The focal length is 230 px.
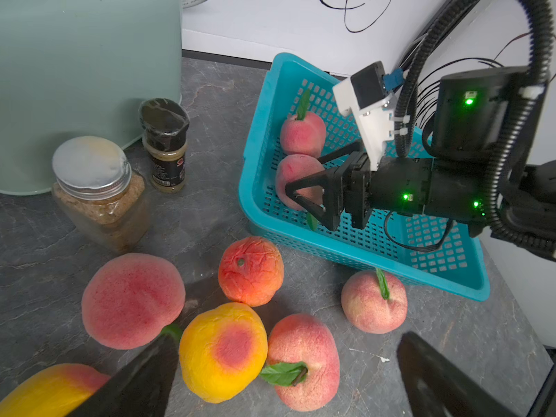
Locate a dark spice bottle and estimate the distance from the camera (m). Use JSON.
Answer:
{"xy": [165, 144], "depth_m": 0.218}

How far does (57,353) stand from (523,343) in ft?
2.393

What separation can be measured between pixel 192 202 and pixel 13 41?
0.186m

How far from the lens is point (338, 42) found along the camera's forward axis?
560 mm

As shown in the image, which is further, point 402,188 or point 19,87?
point 402,188

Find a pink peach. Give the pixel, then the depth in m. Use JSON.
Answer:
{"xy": [293, 173], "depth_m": 0.294}

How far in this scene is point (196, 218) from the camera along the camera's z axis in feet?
0.976

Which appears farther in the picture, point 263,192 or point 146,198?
point 263,192

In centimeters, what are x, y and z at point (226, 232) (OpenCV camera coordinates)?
(-6.7, 3.0, 30.5)

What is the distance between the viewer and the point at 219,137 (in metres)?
0.363

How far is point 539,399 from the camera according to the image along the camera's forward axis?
15.56 inches

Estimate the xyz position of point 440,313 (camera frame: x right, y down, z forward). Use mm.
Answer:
(281, 170, 391)

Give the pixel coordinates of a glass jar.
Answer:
[98, 191]

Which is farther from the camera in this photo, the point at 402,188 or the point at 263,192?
the point at 263,192

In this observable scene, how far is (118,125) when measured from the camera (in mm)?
252

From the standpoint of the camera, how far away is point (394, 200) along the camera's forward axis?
23.4 cm

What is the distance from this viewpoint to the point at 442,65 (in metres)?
0.606

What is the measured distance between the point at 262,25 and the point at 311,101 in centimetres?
21.5

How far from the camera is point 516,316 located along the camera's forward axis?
0.466m

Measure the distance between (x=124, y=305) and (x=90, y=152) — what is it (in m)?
0.105
